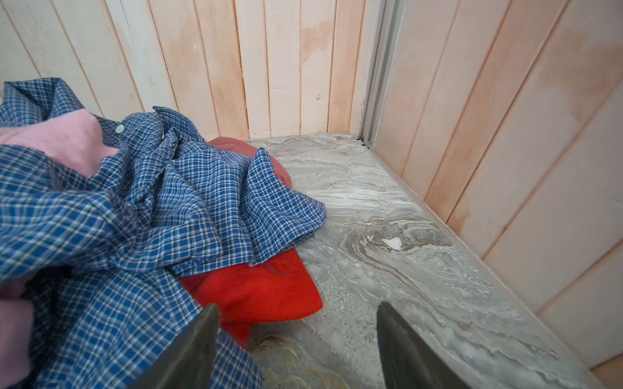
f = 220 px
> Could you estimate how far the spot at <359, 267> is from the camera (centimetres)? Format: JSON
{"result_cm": 22.8}
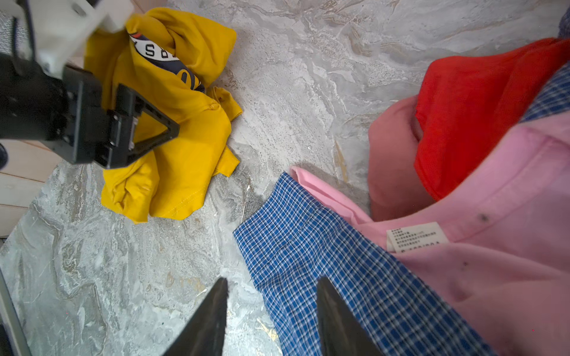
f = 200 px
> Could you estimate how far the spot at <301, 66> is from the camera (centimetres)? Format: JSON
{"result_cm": 27.6}
